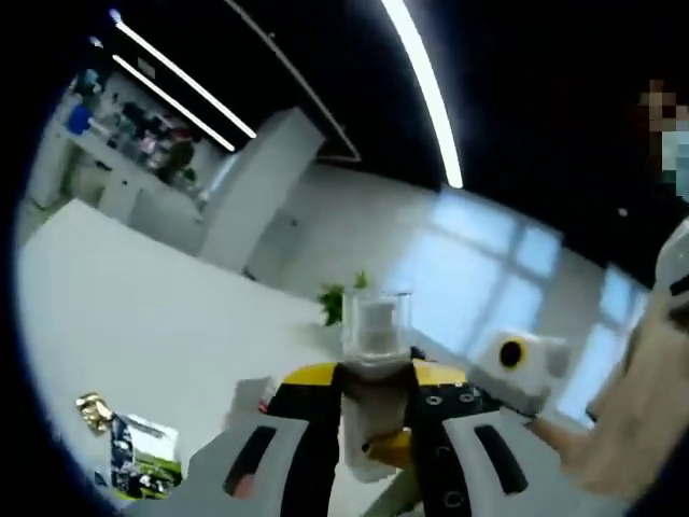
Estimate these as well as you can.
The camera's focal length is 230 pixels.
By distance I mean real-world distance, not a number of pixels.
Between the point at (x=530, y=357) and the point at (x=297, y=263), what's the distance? 3.1 metres
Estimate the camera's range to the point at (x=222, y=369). 0.4 metres
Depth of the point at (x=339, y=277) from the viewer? 2.8 metres
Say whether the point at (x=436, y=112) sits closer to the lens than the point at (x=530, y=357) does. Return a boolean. false
